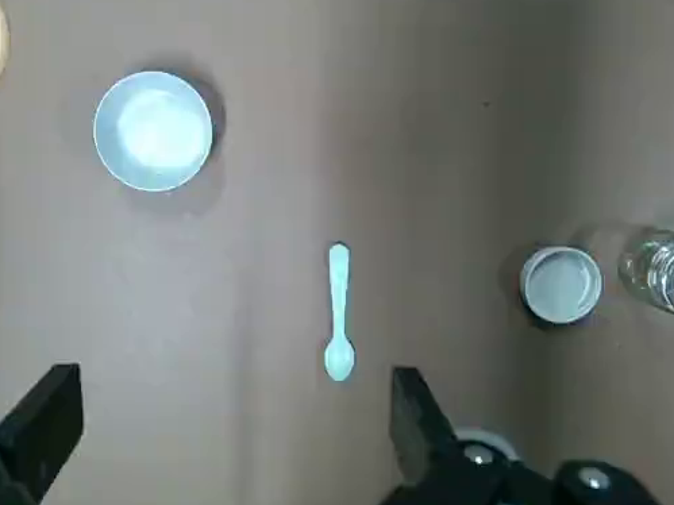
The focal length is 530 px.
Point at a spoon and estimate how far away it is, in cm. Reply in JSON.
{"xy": [337, 312], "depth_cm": 59.4}
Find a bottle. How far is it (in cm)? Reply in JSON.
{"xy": [662, 270], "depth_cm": 52.9}
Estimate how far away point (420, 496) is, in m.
0.078
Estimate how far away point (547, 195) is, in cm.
58.1
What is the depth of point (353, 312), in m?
0.596
